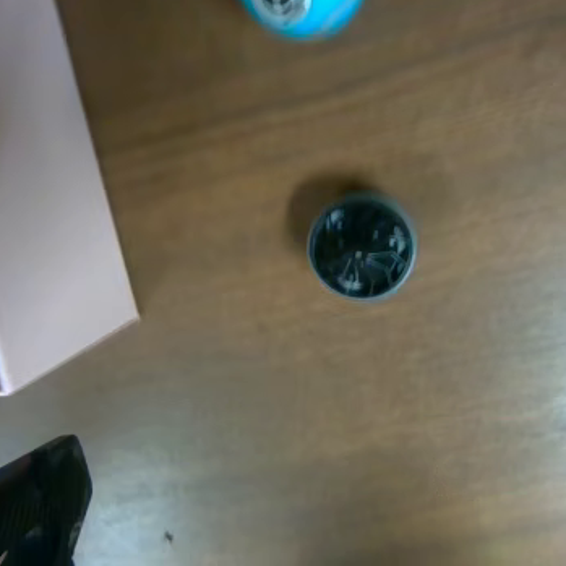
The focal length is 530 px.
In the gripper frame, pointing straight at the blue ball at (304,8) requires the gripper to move up.
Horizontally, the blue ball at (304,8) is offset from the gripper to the left.
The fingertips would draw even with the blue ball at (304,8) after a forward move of 0.162 m.
